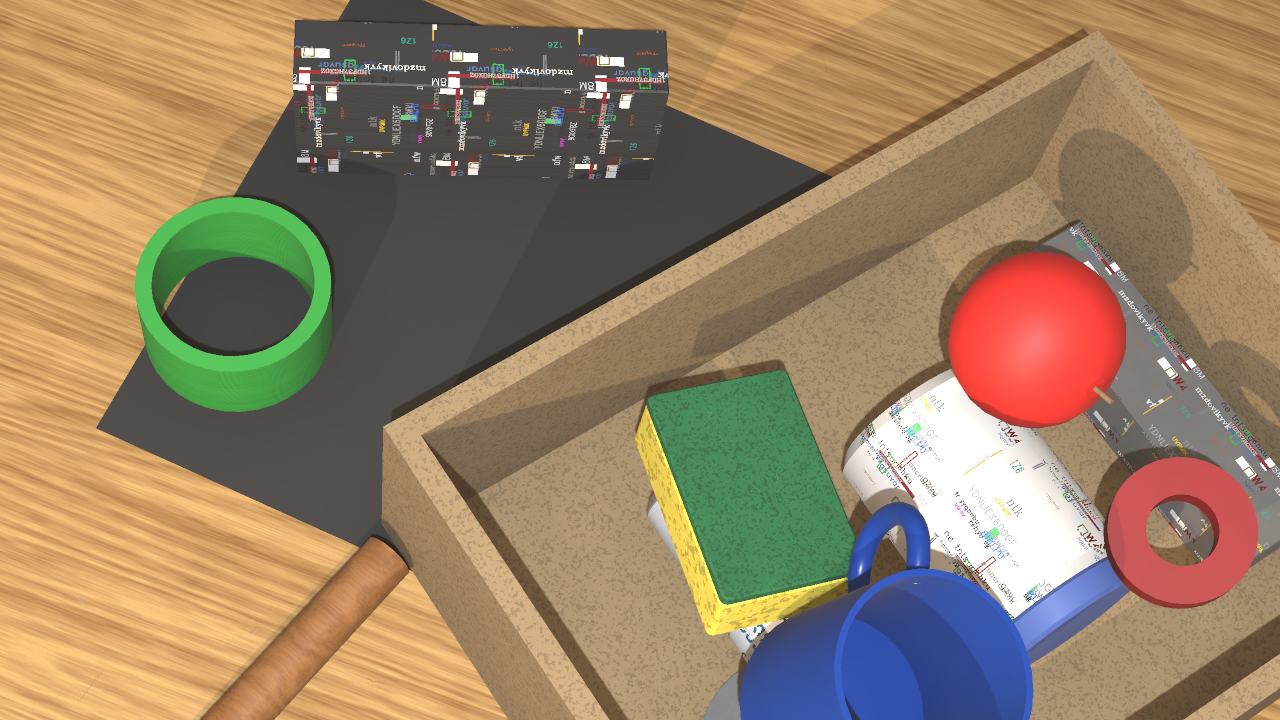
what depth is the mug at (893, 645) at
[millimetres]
1030

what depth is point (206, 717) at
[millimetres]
1043

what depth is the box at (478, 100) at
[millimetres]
1124

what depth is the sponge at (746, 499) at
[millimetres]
1027

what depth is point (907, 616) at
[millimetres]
1001

